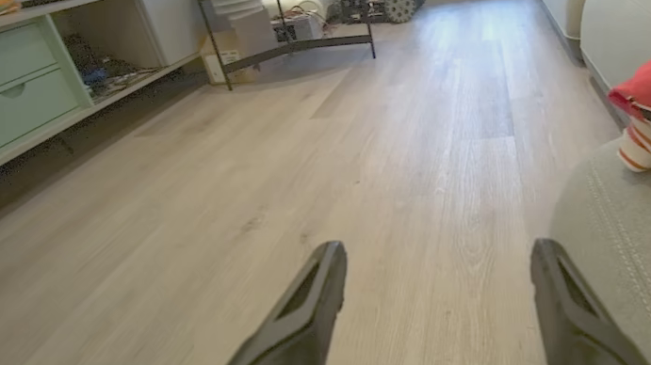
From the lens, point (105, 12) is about 215.9 cm away.
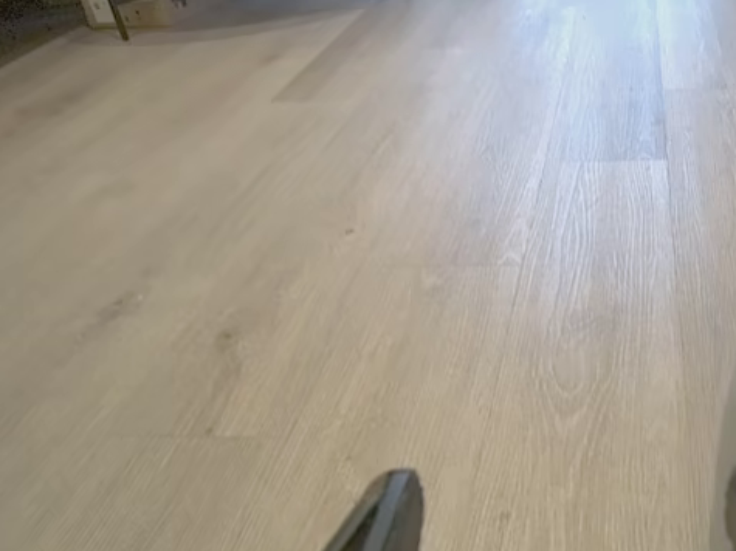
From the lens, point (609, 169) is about 107.4 cm away.
